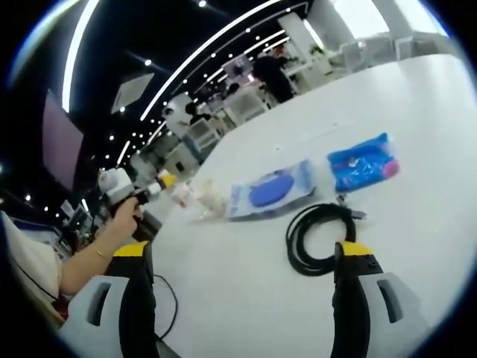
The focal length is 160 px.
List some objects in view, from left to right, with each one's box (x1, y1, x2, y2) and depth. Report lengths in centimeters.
clear plastic bag: [171, 180, 227, 219]; 39.3 cm
white chair: [187, 119, 221, 157]; 286.7 cm
white chair: [224, 87, 268, 126]; 243.4 cm
blue white wipes pack: [225, 160, 317, 219]; 32.6 cm
coiled black cable: [285, 204, 365, 276]; 17.6 cm
blue plastic packet: [327, 133, 399, 192]; 20.5 cm

